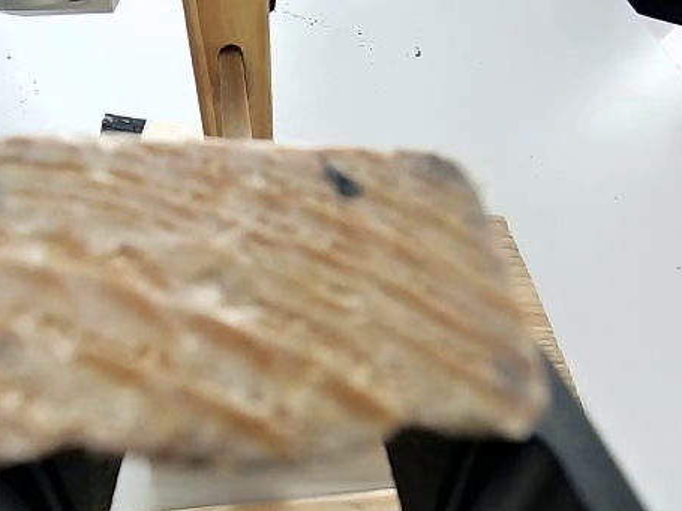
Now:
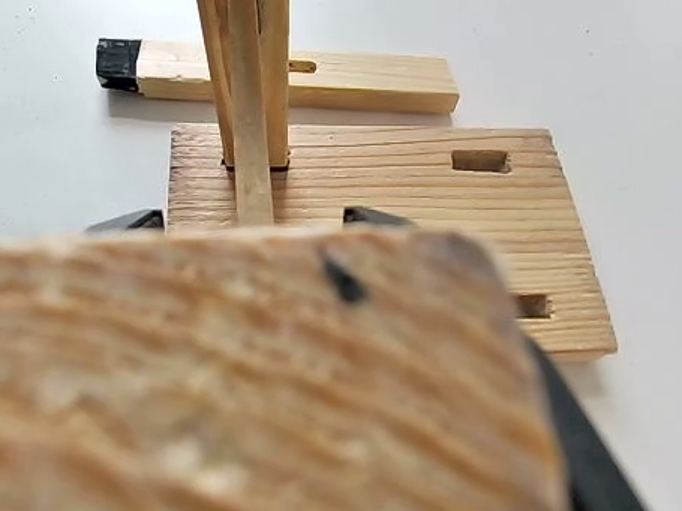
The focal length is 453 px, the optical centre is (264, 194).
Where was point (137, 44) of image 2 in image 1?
[141, 122]
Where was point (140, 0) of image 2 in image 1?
[142, 86]
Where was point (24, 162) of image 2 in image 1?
hidden
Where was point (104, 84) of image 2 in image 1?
hidden
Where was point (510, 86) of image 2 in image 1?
hidden
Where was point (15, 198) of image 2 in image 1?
out of view
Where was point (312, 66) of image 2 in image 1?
hidden
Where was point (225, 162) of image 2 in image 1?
hidden
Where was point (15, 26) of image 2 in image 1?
[18, 95]
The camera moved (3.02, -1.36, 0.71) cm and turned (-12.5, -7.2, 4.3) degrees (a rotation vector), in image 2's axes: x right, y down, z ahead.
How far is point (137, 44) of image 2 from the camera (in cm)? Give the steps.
In image 1: (141, 122)
Lens distortion: small
Without the rotation = (141, 122) rotated by (12.5, 7.2, -4.3) degrees = (186, 27)
Disparity in x = 186 − 137 = 49 px
Pixels from centre = 186 − 264 = -78 px
Depth = (focal length × move right − pixels from centre × move ahead) ÷ disparity = (453 × 3.02 − (-78) × 0.71) ÷ 49 = (1368.06 − (-55.38)) ÷ 49 = 1423.44 ÷ 49 = 29.0 cm
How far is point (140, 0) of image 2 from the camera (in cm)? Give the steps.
In image 1: (142, 86)
Lens distortion: small
Without the rotation = (142, 86) rotated by (12.5, 7.2, -4.3) degrees = (183, -13)
Disparity in x = 183 − 140 = 43 px
Pixels from centre = 183 − 264 = -81 px
Depth = (focal length × move right − pixels from centre × move ahead) ÷ disparity = (453 × 3.02 − (-81) × 0.71) ÷ 43 = (1368.06 − (-57.51)) ÷ 43 = 1425.57 ÷ 43 = 33.2 cm
